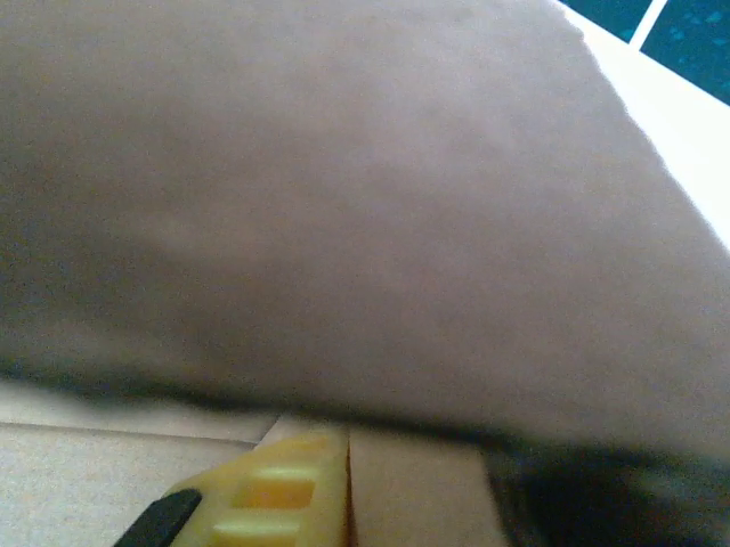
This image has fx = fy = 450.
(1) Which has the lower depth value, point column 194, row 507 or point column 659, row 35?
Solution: Point column 194, row 507
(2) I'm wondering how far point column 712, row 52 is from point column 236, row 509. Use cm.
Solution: Around 29.5 cm
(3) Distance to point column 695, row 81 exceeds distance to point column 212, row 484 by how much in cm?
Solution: Around 17.2 cm
